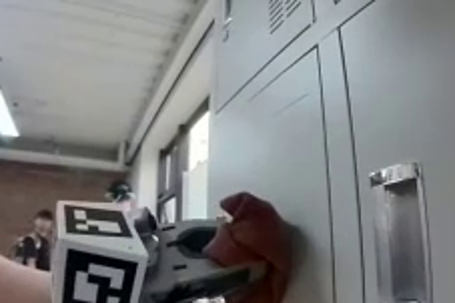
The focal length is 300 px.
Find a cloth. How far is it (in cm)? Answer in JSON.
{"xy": [253, 235], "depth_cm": 26.0}
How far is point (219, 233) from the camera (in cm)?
26.6
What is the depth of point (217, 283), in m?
0.249
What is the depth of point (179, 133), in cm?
342.7
